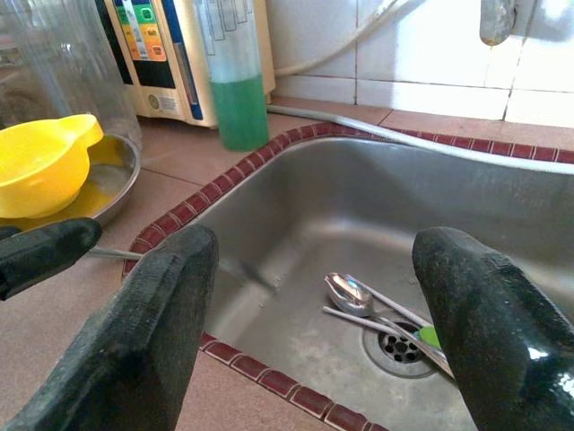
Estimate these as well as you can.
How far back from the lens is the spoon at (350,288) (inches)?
About 16.7 inches from the camera.
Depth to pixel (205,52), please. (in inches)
It's roughly 14.8 inches from the lens.
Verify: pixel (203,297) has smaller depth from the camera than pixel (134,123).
Yes
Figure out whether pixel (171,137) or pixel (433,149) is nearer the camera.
Pixel (433,149) sits closer.
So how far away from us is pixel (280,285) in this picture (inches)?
Its depth is about 17.9 inches.
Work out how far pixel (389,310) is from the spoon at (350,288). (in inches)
Best guess: 2.0 inches.
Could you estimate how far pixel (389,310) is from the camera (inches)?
Roughly 16.2 inches.
